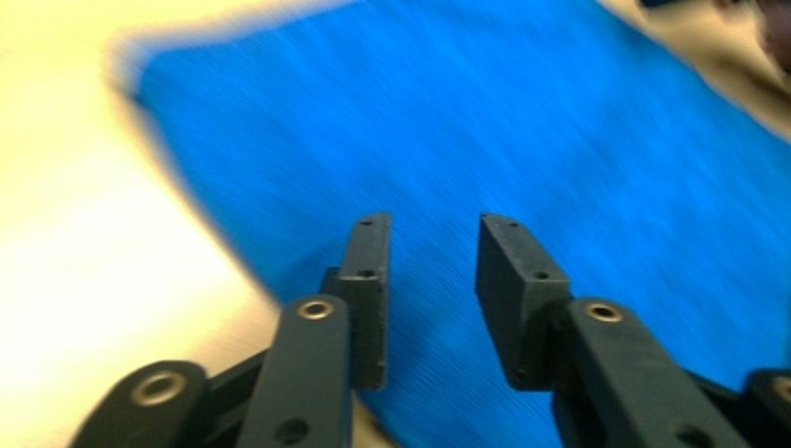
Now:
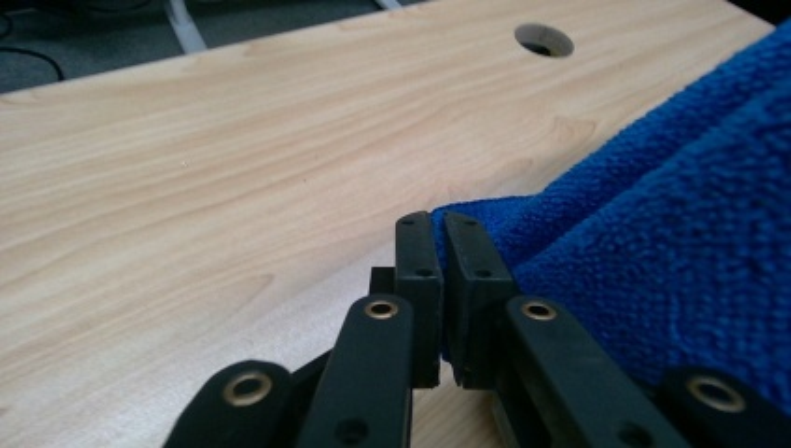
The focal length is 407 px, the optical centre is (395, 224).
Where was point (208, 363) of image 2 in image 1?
out of view
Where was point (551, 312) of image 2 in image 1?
on the gripper
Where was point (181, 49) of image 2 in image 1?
out of view
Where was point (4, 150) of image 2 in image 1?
out of view
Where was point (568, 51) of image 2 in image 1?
out of view
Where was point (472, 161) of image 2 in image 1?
out of view
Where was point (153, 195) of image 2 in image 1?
out of view
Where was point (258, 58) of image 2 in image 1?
out of view
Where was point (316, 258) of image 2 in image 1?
out of view
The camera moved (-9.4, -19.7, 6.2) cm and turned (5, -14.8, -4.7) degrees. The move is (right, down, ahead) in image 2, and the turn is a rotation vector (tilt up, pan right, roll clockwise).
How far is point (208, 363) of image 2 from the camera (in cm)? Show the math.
Same point in image 1: out of view, so can't triangulate
Depth by eye ≈ 15.7 cm
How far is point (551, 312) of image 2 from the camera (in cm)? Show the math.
Same point in image 1: it moves with the camera, so can't triangulate
Depth by eye ≈ 6.9 cm
